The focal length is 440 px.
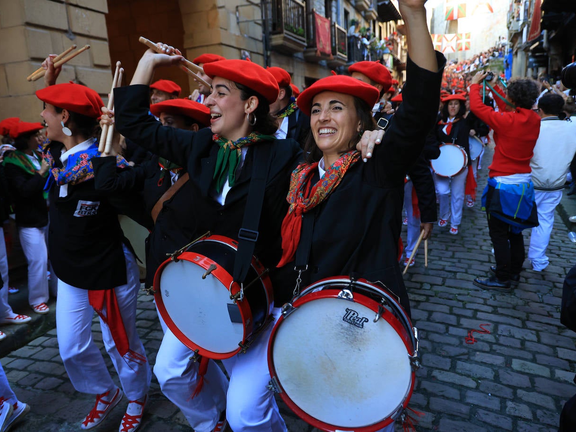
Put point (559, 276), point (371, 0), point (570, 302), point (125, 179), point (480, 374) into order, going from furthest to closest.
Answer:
point (371, 0)
point (559, 276)
point (480, 374)
point (125, 179)
point (570, 302)

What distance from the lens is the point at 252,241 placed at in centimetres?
199

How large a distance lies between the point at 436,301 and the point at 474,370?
4.40 ft

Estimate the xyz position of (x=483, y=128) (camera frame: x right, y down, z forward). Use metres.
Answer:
(4.07, -1.82, 9.15)

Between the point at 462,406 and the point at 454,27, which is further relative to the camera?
the point at 454,27

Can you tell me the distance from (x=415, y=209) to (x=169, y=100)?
11.9 feet

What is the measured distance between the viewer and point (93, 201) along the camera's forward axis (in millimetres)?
2686

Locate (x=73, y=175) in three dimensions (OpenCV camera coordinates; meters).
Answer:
(-1.28, -0.24, 2.58)

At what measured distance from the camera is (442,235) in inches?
280

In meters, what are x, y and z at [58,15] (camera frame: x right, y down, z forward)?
(-3.13, -2.73, 5.86)

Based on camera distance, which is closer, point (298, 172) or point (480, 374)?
point (298, 172)

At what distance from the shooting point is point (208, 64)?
2.21m

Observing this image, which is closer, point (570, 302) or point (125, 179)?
point (570, 302)

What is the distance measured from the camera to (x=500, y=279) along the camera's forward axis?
491 cm

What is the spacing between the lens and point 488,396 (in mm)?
3012

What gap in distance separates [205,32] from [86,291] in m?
8.28

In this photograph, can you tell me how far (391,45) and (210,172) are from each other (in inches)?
1183

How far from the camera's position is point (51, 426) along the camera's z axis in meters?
2.92

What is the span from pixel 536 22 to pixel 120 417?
22.7 metres

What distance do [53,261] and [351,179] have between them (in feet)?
6.68

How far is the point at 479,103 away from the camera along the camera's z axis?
4732 millimetres

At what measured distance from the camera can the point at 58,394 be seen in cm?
328

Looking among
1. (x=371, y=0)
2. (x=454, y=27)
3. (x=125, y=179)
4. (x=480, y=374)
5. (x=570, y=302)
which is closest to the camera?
(x=570, y=302)
